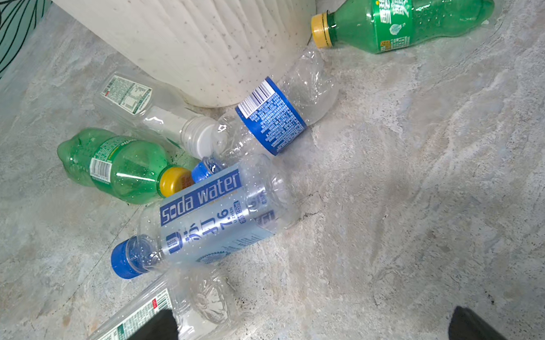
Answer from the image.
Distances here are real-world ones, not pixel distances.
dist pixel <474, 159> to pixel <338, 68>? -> Between pixel <474, 159> and pixel <338, 68>, the distance is 6.3 inches.
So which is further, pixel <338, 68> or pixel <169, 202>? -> Ranking pixel <338, 68> and pixel <169, 202> by depth, the farther comes out as pixel <338, 68>.
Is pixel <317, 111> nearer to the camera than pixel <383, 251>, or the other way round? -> In the depth comparison of pixel <383, 251> and pixel <317, 111>, the closer one is pixel <383, 251>.
